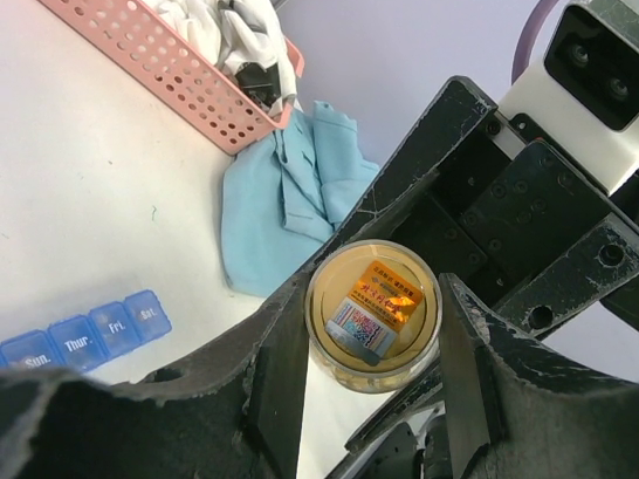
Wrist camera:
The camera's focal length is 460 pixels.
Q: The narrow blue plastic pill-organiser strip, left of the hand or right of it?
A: Left.
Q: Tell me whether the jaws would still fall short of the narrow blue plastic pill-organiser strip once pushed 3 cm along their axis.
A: Yes.
